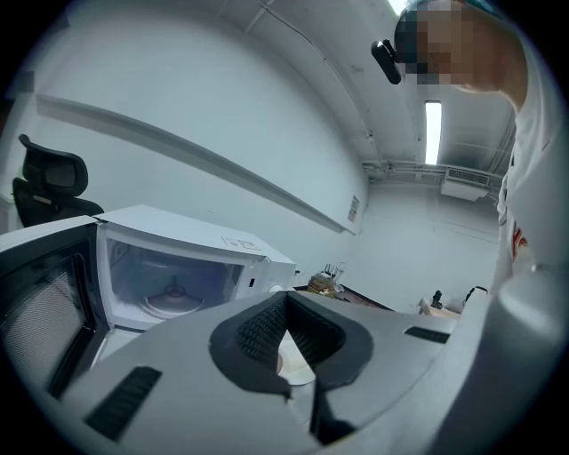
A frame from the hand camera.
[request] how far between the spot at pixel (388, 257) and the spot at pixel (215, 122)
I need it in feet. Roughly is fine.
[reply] 12 ft
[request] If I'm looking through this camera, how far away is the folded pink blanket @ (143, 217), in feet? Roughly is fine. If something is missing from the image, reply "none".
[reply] none
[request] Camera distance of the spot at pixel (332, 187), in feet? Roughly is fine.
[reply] 7 ft
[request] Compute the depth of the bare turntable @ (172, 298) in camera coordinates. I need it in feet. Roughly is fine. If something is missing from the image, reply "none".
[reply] 1 ft
